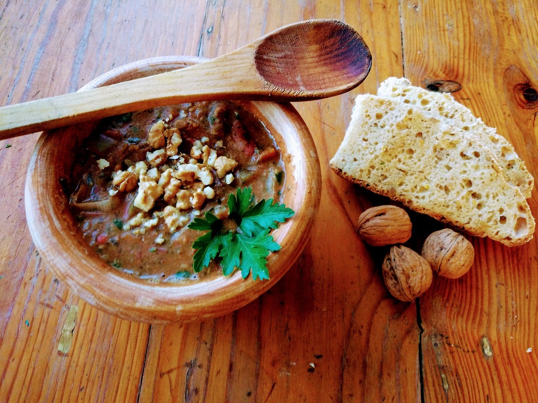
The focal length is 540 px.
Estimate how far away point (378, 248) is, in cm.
38.4
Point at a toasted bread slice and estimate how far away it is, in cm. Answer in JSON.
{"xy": [431, 170], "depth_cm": 37.5}
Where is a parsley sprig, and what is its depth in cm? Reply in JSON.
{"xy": [240, 236], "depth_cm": 31.6}
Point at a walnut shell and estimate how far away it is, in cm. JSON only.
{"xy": [406, 273], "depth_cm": 35.5}
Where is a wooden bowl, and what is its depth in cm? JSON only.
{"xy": [138, 291], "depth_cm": 29.3}
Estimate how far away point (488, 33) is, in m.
0.456
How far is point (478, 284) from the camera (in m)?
0.378
